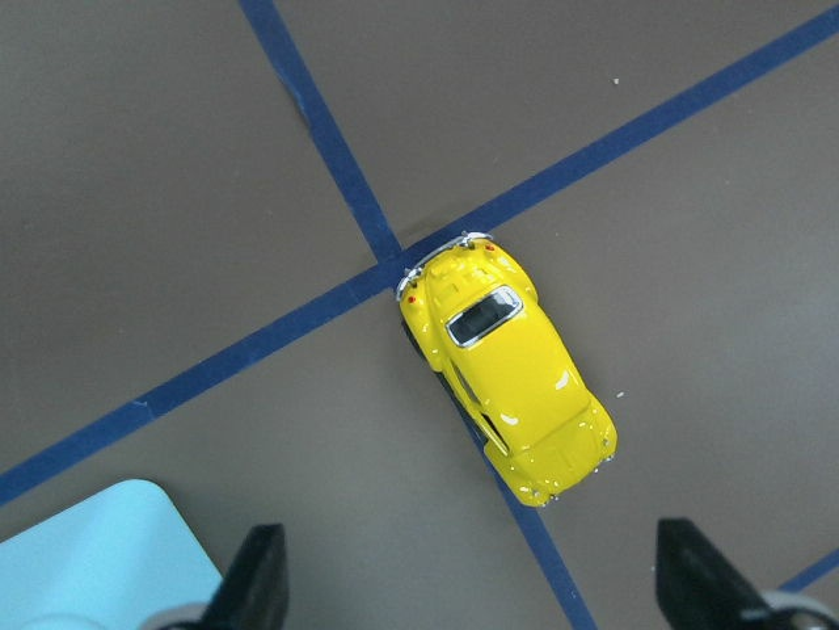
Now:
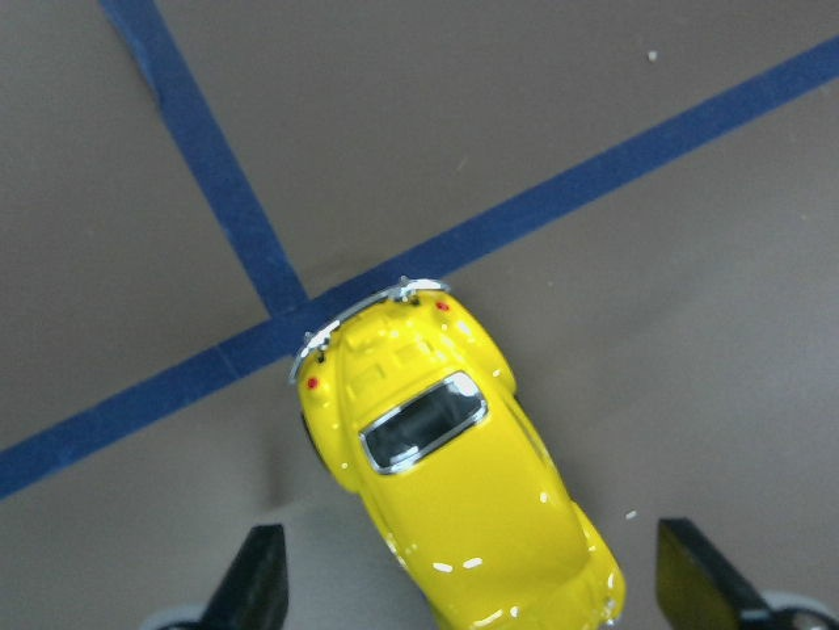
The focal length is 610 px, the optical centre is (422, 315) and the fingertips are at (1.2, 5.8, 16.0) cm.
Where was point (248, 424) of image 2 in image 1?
[366, 334]
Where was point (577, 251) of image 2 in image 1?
[573, 212]
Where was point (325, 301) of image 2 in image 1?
[413, 251]
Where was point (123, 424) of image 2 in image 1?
[288, 335]
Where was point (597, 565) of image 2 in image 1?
[598, 420]
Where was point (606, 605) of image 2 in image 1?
[604, 445]
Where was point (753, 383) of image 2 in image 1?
[697, 301]
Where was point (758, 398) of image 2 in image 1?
[702, 311]
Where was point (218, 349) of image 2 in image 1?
[346, 285]
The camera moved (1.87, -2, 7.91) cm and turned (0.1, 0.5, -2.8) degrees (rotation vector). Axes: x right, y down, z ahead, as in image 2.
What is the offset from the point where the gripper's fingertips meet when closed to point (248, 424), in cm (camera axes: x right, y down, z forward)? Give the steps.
Same point in image 1: (366, 334)
Lens distortion: small
Without the rotation = (366, 334) rotated by (-0.1, -0.5, 2.8) degrees = (360, 332)
Shift in x = 360 - 248 = 112 px
Pixels from centre = 360 - 422 = -62 px
Depth = (focal length * move right - pixels from centre * move ahead) / shift = (610 * 1.87 - (-62) * 7.91) / 112 = (1140.7 - (-490.42)) / 112 = 1631.12 / 112 = 14.6 cm
Right of the camera = (x - centre x) * depth / focal length = (248 - 422) * 14.6 / 610 = -4.2 cm
Down from the camera = (y - centre y) * depth / focal length = (424 - 315) * 14.6 / 610 = 2.6 cm
From the fingertips = (right, down, depth) - fingertips = (-4.2, 2.6, 14.6) - (1.2, 5.8, 16.0) = (-5.4, -3.2, -1.4) cm
Between the fingers? no
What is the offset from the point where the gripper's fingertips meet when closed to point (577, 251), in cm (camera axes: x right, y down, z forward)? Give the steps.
Same point in image 1: (573, 212)
Lens distortion: small
Without the rotation = (573, 212) rotated by (-0.1, -0.5, 2.8) degrees = (572, 221)
Shift in y = 221 - 251 = -30 px
Pixels from centre = 221 - 315 = -94 px
Depth = (focal length * move down - pixels from centre * move ahead) / shift = (610 * (-2) - (-94) * 7.91) / (-30) = (-1220 - (-743.54)) / (-30) = -476.46 / (-30) = 15.9 cm
Right of the camera = (x - centre x) * depth / focal length = (577 - 422) * 15.9 / 610 = 4.0 cm
Down from the camera = (y - centre y) * depth / focal length = (251 - 315) * 15.9 / 610 = -1.7 cm
From the fingertips = (right, down, depth) - fingertips = (4.0, -1.7, 15.9) - (1.2, 5.8, 16.0) = (2.8, -7.5, -0.1) cm
Between the fingers? no
